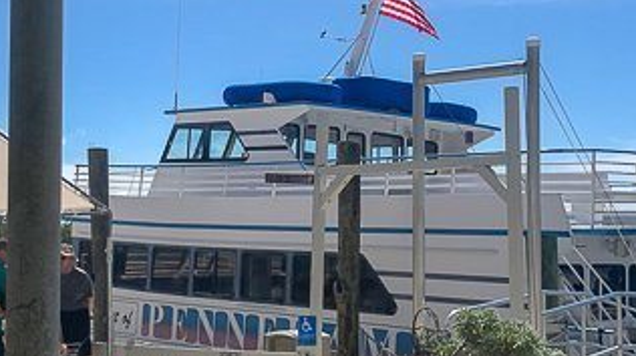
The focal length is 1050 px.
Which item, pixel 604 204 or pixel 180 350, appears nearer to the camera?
pixel 180 350

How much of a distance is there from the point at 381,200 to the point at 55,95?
13078 millimetres

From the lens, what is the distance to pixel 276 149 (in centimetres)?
1810

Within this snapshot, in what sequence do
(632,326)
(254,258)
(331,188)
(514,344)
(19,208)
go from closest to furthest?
1. (19,208)
2. (514,344)
3. (331,188)
4. (632,326)
5. (254,258)

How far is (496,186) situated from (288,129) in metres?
9.87

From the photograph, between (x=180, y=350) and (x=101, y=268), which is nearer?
(x=180, y=350)

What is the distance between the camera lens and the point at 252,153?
1841 cm

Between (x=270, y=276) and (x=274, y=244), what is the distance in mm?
606

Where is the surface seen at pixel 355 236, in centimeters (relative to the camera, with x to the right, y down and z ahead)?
(40, 63, 1133)

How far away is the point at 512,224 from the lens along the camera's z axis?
8.19 m

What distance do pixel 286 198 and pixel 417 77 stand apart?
7346 mm

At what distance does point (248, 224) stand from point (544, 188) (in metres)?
4.84

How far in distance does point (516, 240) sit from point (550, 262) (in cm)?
549

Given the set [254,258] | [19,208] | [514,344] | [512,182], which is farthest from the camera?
[254,258]

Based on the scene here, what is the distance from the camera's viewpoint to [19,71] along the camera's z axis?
255 centimetres

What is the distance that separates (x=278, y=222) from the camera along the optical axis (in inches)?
652

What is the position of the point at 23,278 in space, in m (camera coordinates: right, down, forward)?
(-0.70, 0.24, 2.52)

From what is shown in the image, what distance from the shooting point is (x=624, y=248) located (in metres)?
14.5

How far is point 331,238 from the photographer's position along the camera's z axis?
52.5 ft

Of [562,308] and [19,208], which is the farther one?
[562,308]

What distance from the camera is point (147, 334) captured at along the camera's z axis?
1866 centimetres

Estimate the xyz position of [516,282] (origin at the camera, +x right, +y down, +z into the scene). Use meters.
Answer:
(1.50, 0.79, 7.90)

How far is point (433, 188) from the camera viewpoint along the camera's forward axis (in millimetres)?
16318
